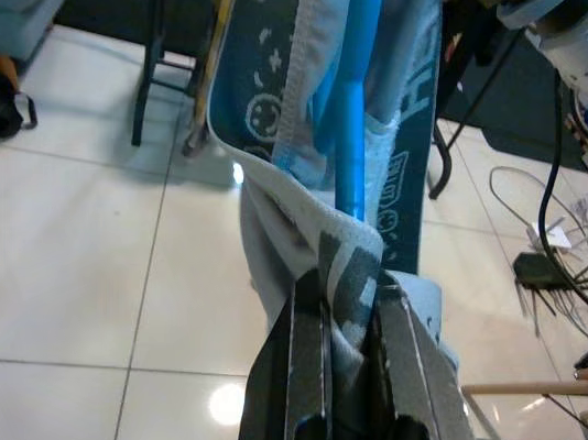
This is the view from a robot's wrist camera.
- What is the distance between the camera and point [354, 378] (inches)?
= 2.9
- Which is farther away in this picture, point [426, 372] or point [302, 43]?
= point [302, 43]
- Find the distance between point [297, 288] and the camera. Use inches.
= 3.2
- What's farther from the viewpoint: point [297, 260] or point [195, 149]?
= point [195, 149]
